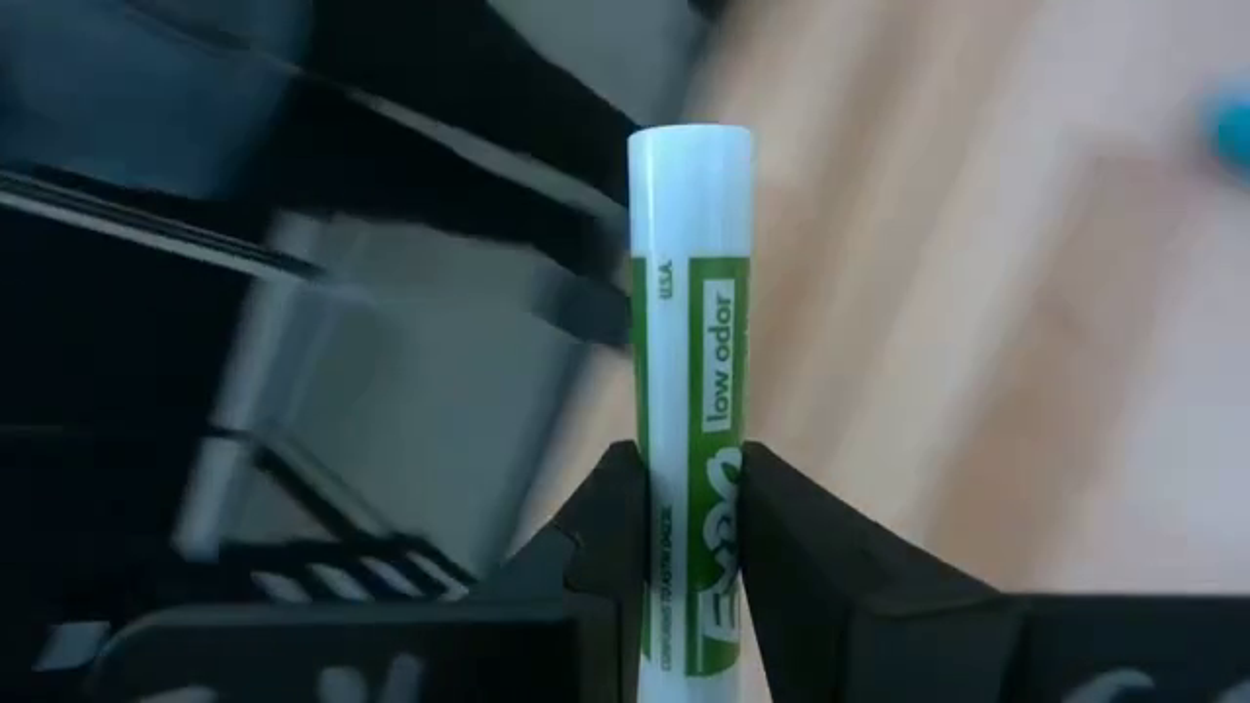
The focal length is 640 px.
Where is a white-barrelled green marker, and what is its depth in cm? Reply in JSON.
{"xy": [692, 157], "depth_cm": 8.2}
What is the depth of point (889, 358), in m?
0.215
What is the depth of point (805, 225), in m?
0.236
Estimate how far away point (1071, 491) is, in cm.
18.5
